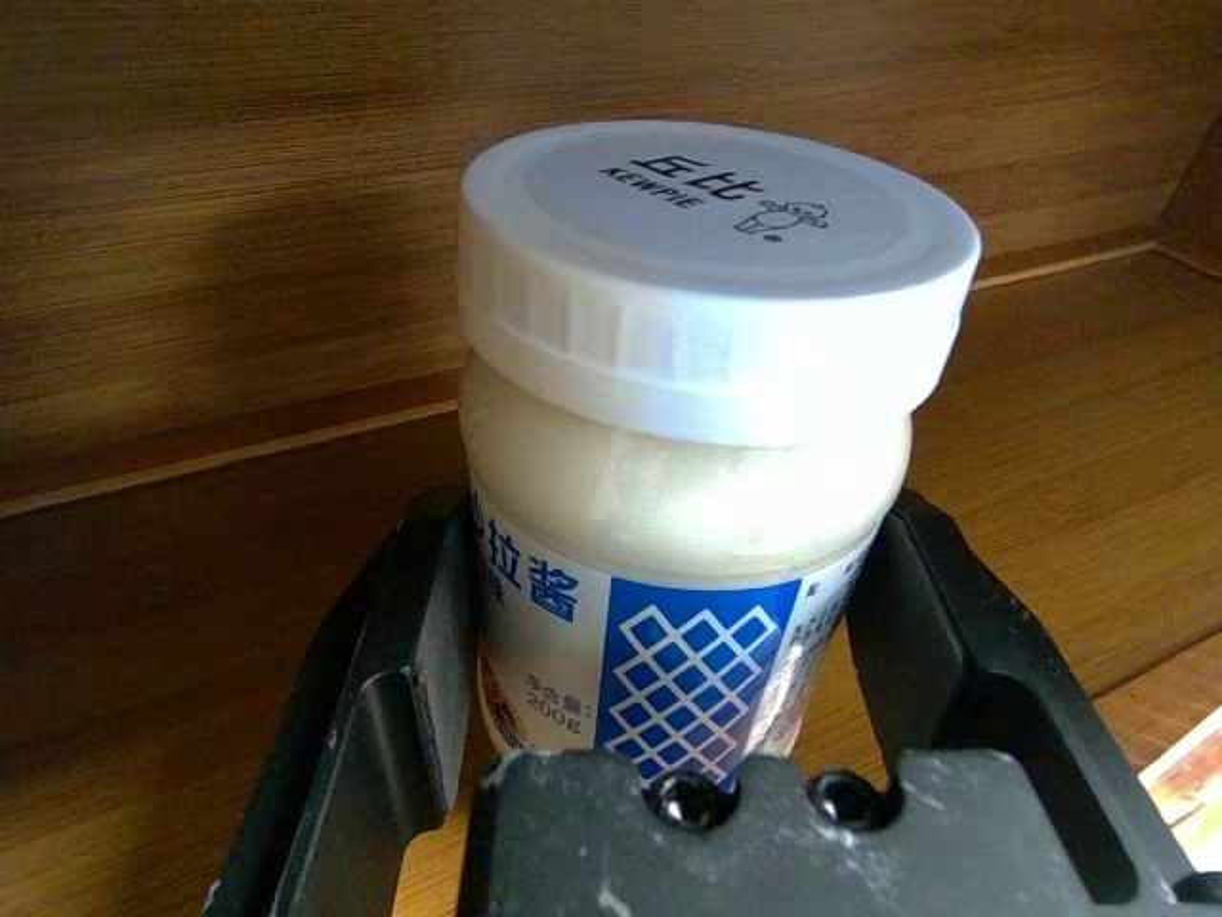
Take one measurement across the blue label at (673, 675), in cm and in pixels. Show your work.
Real span: about 1.9 cm
Edges: (601, 668), (765, 684)
Apparent span = sqrt((765 - 601)^2 + (684 - 668)^2) = 165 px
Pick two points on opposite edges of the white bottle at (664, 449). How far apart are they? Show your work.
Real span: about 4.6 cm
Edges: (463, 434), (905, 467)
Apparent span = sqrt((905 - 463)^2 + (467 - 434)^2) = 443 px
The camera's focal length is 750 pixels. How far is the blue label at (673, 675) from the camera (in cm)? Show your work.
Depth = focal length * real span / apparent span = 750 * 1.9 / 165 = 8.6 cm
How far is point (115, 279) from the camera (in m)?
0.153
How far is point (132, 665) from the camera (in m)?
0.134
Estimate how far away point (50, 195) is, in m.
0.139
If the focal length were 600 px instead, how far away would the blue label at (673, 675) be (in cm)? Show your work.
Depth = focal length * real span / apparent span = 600 * 1.9 / 165 = 6.9 cm
